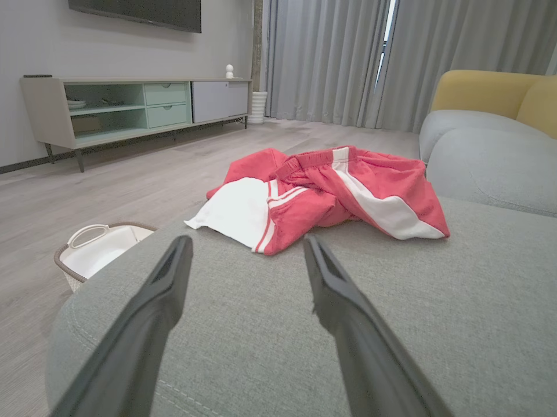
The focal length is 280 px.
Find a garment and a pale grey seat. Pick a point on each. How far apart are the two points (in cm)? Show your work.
Garment: at (284, 194), depth ~ 33.5 cm
Pale grey seat: at (492, 297), depth ~ 23.6 cm
Offset in the image plane ~ 19.3 cm
Depth offset = 33.5 - 23.6 = 9.9 cm
Distance = sqrt(offset in the image plane**2 + depth offset**2) = sqrt(19.3**2 + 9.9**2) = 21.7 cm
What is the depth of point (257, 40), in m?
3.125
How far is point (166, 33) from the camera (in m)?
2.295
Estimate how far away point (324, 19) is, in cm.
331.6
